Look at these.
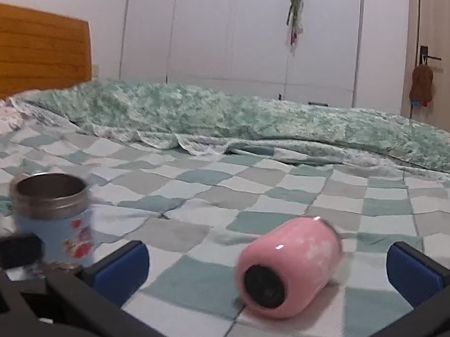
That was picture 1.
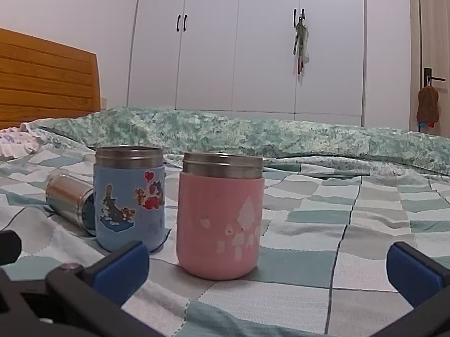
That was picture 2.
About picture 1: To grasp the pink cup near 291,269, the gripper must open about 0.078 meters.
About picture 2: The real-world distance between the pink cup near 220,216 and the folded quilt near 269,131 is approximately 0.923 meters.
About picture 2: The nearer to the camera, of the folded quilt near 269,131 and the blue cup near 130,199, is the blue cup.
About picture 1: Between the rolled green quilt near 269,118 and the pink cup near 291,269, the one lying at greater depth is the rolled green quilt.
